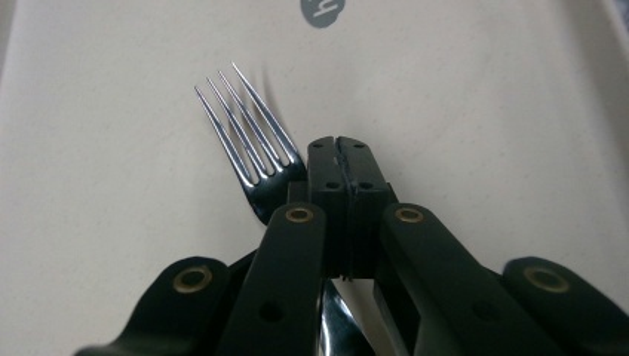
<question>What's the distance from my viewpoint to the fork at x=267, y=199? Measure in cm. Return JSON.</question>
<answer>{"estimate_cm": 10.7}</answer>
<question>I'd like the distance from the camera to the spot at pixel x=116, y=281. Measure in cm. Return JSON.</question>
<answer>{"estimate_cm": 12.7}</answer>
<question>Check: the spot at pixel x=126, y=238 nearer than 6 cm to camera? Return JSON.</question>
<answer>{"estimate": false}</answer>
<question>What distance separates the spot at pixel x=524, y=82 from the camera? Measure in cm. Return JSON.</question>
<answer>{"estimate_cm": 10.4}</answer>
<question>distance camera the spot at pixel x=316, y=114
Measure in cm. Return JSON.</question>
<answer>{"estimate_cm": 12.0}</answer>
<question>Please report the distance between the lens and the spot at pixel x=172, y=251. Measure in cm. Return JSON.</question>
<answer>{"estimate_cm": 12.3}</answer>
<question>What's the distance between the spot at pixel x=524, y=82 and the fork at x=267, y=199? Measure in cm. Return JSON.</question>
<answer>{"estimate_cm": 9.2}</answer>
